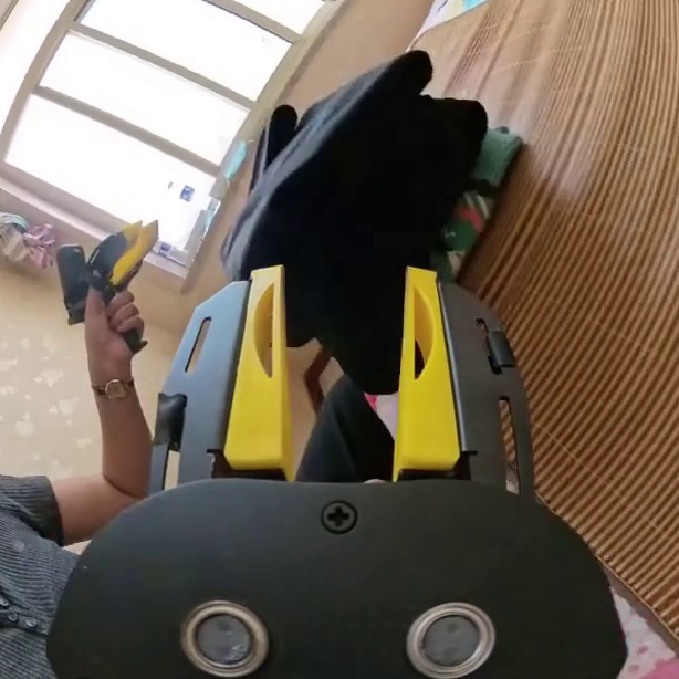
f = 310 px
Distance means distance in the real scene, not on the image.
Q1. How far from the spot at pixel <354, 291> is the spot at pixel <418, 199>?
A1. 14.8 cm

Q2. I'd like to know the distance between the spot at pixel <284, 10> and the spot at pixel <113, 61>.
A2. 111.7 cm

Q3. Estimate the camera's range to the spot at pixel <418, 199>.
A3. 36.6 cm

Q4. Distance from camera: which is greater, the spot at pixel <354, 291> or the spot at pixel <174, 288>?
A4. The spot at pixel <174, 288>

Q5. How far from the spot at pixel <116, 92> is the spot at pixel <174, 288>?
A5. 127.6 cm

